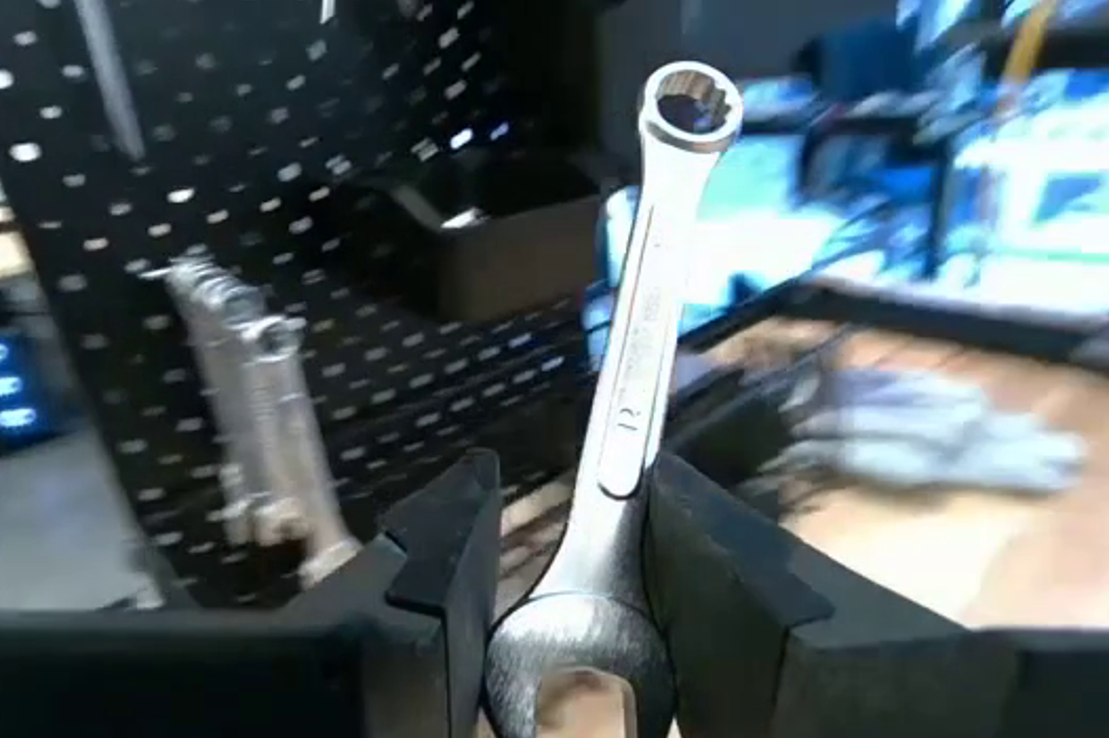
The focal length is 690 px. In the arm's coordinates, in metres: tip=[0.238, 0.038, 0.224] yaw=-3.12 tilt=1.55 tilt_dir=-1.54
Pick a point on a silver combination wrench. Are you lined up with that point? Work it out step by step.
Silver combination wrench: pixel (633, 384)
Going straight down, the gripper lands: below the image
Error right in the image ≈ 0.015 m
Error up in the image ≈ 0.004 m
Image right, in the arm's axes = (cos(yaw), sin(yaw)) = (cos(-3.12), sin(-3.12)) = (-1.000, -0.022)
Image up, in the arm's axes = (-sin(yaw), cos(yaw)) = (0.022, -1.000)
Move = error right × image right + error up × image up = 0.015 × (-1.000, -0.022) + 0.004 × (0.022, -1.000) = (-0.015, -0.004) m
Target = tip + move = (0.238, 0.038) + (-0.015, -0.004) = (0.223, 0.034) m
Length of the move = √((-0.015)² + (-0.004)²) = 0.016 m
Lined up (within 0.02 m)? 0.016 < 0.02, so yes
